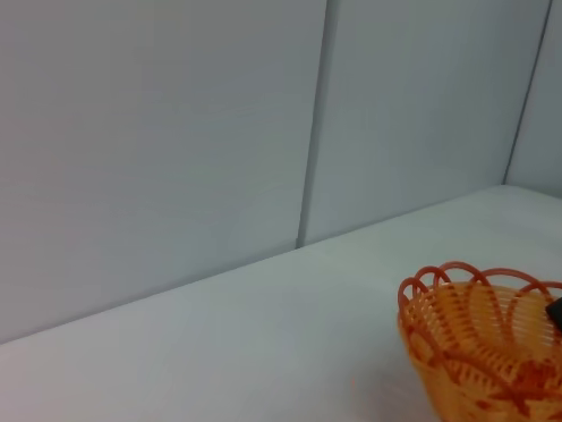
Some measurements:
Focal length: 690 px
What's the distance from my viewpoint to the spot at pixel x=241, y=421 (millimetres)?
I'd estimate 365 mm.
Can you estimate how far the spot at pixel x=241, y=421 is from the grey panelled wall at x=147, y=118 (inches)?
Around 7.6 in.
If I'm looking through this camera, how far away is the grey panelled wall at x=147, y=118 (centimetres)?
Maybe 43.3 cm.
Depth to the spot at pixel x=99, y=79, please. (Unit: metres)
Maybe 0.398 m.
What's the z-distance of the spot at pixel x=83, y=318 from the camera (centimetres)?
44.5 cm from the camera.
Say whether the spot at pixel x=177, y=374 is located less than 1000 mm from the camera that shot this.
Yes.
